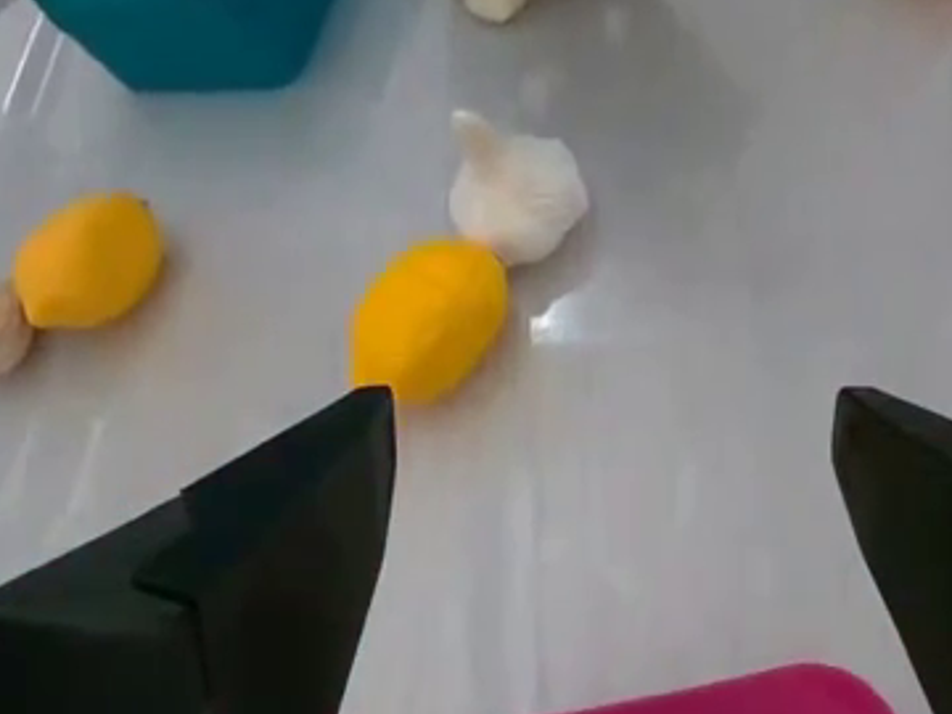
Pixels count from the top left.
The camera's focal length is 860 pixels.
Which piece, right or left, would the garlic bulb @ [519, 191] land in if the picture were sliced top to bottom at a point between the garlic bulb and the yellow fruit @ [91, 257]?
right
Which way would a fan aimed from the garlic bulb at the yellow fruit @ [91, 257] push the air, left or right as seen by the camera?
left
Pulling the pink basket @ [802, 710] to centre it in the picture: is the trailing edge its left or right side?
right
